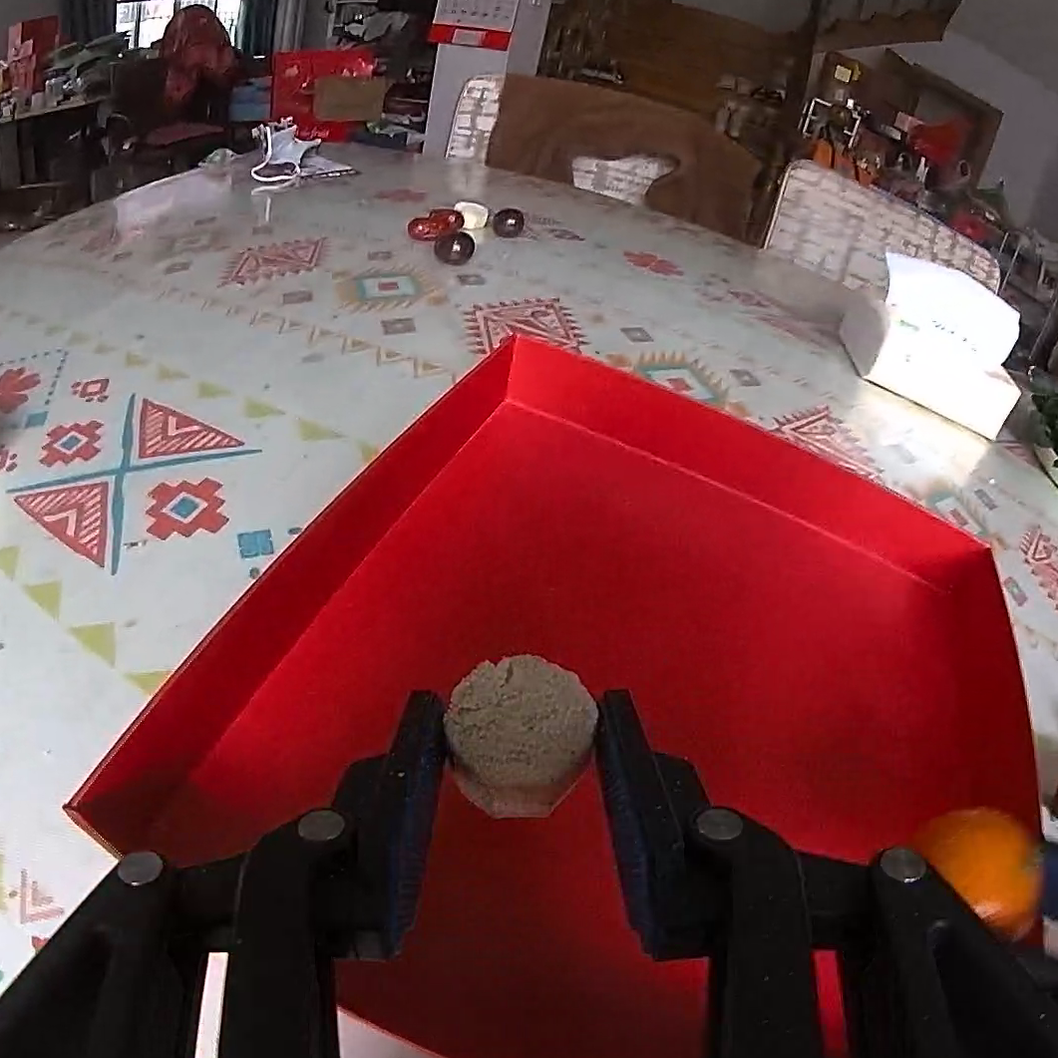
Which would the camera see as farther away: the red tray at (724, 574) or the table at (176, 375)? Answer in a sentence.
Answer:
When the red tray at (724, 574) and the table at (176, 375) are compared by camera distance, the farther is the table.
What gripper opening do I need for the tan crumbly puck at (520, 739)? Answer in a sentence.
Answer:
A gripper closing on the tan crumbly puck at (520, 739) needs an opening of about 2.6 cm.
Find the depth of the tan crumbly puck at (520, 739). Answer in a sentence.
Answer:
Along the camera's viewing axis, the tan crumbly puck at (520, 739) is 10.5 cm out.
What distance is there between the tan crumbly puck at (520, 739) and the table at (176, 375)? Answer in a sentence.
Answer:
A string stretched from the tan crumbly puck at (520, 739) to the table at (176, 375) would measure 24.9 cm.
